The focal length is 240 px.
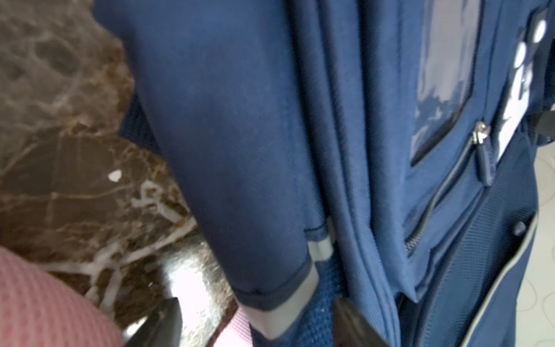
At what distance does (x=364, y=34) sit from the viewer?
0.075 metres

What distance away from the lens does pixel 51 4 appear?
0.062 metres

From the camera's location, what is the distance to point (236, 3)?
0.059m

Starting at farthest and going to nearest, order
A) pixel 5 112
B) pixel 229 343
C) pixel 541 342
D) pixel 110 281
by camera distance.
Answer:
pixel 541 342, pixel 229 343, pixel 110 281, pixel 5 112

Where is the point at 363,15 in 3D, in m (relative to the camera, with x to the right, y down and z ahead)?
(0.025, -0.043, 0.074)

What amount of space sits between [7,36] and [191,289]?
9.8 centimetres

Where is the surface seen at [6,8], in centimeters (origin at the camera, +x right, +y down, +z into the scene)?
(-7.2, -4.1, 5.7)

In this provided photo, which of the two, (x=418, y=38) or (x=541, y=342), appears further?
(x=541, y=342)

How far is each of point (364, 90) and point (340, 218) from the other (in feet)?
0.150

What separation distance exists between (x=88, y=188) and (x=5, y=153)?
0.071 ft

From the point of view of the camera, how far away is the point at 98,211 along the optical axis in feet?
0.250

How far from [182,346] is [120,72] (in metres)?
0.106

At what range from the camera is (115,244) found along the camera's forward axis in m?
0.081

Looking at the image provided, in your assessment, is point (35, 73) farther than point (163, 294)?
No

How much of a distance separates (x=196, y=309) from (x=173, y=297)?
0.044 feet

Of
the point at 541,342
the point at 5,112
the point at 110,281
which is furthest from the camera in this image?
the point at 541,342

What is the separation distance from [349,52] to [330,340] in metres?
0.096

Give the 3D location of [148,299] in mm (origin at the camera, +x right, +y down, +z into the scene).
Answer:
(-51, 46, 90)

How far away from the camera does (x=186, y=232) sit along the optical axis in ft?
0.314

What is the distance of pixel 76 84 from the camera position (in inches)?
2.67

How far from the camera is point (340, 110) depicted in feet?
0.257

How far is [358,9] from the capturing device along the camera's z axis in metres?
0.072
